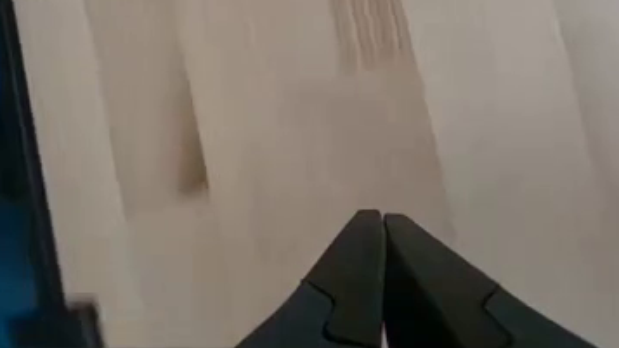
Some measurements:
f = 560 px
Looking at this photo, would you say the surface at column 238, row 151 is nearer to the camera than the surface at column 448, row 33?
No.
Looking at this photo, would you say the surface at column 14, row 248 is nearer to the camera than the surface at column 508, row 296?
No.
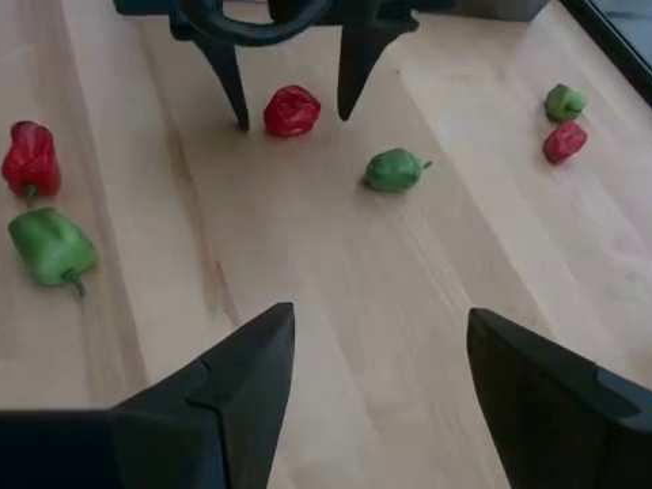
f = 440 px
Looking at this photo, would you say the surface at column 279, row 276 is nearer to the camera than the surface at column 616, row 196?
Yes.
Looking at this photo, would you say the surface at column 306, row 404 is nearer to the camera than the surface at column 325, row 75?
Yes.
